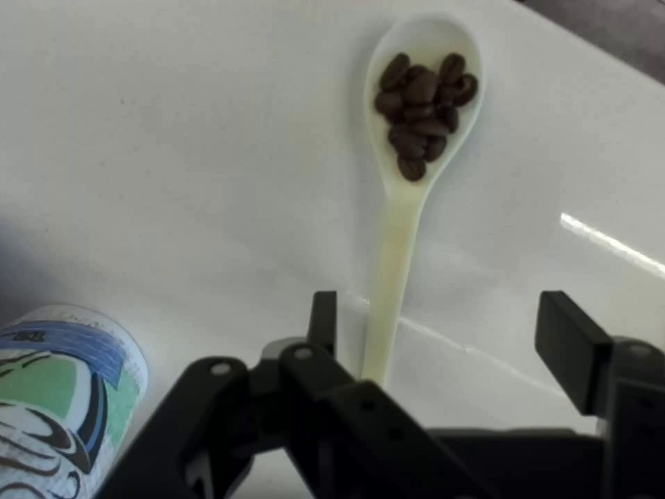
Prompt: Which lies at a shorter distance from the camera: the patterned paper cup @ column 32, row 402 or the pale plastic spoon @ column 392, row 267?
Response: Going with the patterned paper cup.

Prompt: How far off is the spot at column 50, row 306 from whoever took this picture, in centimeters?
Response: It's 20.8 centimeters away.

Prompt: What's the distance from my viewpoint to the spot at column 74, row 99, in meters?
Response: I'd say 0.175 meters.

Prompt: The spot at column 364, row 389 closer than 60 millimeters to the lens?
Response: no

